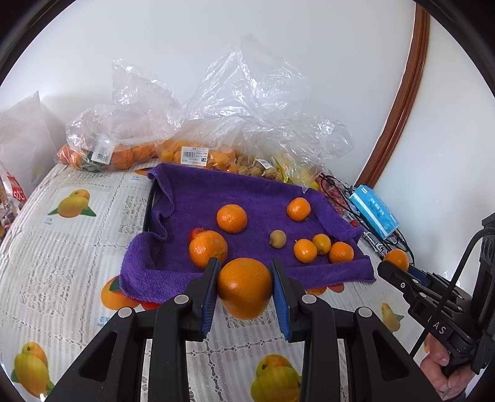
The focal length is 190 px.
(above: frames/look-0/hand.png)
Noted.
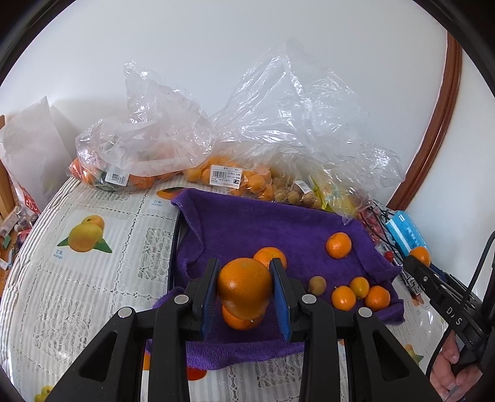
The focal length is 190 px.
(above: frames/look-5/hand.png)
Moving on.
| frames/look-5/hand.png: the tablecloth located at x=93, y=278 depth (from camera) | 15 centimeters |
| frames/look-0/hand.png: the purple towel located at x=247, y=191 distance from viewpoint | 36 centimeters |
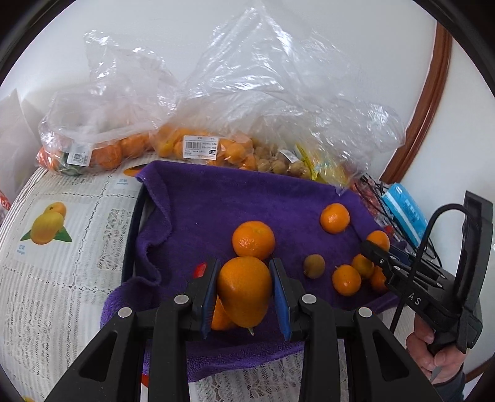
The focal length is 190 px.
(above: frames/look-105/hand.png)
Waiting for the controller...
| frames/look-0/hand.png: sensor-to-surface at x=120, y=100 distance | 20 centimeters |
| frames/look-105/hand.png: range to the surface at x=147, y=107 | 15 centimeters |
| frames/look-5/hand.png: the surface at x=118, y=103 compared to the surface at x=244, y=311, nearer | the surface at x=244, y=311 |
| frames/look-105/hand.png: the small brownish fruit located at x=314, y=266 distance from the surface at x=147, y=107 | 24 centimeters |
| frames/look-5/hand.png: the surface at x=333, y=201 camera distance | 33 centimeters |
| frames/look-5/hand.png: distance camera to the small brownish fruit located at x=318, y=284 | 21 centimeters |
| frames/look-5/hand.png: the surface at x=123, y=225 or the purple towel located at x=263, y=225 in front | the surface at x=123, y=225 |
